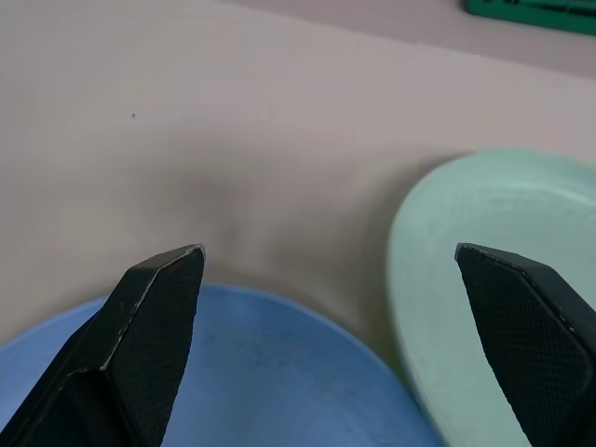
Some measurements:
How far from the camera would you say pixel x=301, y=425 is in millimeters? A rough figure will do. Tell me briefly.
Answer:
Pixel x=301, y=425 appears at a camera distance of 129 mm.
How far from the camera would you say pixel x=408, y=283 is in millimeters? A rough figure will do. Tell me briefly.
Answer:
Pixel x=408, y=283 appears at a camera distance of 165 mm.
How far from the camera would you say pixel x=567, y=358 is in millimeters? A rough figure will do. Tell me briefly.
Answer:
Pixel x=567, y=358 appears at a camera distance of 61 mm.
